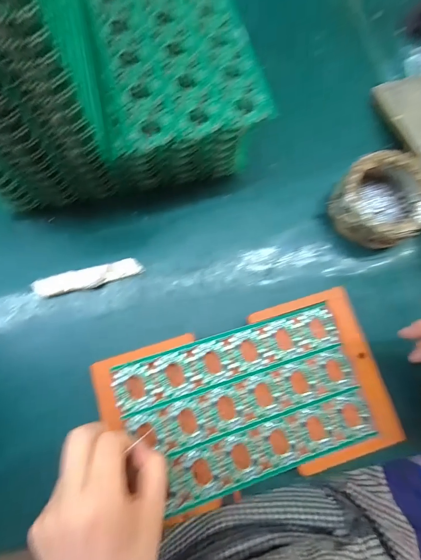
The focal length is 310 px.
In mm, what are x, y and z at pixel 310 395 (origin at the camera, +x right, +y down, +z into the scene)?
(88, 102, 272)

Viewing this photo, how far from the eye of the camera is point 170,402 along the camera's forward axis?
261 millimetres

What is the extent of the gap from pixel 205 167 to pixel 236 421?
9.34 inches

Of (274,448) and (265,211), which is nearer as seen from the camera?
(274,448)

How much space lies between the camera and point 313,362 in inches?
11.00

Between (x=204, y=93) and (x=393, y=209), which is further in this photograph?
(x=393, y=209)

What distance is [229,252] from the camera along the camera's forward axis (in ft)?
1.053

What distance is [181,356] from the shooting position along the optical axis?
0.891ft

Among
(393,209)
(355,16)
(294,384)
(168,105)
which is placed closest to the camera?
(168,105)

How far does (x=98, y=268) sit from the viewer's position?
304 millimetres

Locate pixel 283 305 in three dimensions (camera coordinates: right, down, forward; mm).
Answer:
(70, 24, 295)

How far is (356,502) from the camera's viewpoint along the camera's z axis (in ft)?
1.140

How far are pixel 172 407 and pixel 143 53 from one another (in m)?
0.297

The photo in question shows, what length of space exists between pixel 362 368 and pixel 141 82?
308mm

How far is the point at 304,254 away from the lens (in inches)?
12.31

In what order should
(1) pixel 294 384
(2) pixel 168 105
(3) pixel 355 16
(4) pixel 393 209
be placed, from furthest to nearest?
(3) pixel 355 16 → (4) pixel 393 209 → (1) pixel 294 384 → (2) pixel 168 105

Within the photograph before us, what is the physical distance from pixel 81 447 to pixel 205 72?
300 mm

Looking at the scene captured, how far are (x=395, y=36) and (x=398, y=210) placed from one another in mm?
216

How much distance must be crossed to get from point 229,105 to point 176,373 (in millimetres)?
227

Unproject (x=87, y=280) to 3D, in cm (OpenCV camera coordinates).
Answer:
(-11.9, 0.1, 30.0)

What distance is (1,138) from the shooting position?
216 millimetres

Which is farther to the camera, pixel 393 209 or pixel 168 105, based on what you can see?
pixel 393 209

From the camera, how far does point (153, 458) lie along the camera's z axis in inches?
8.96
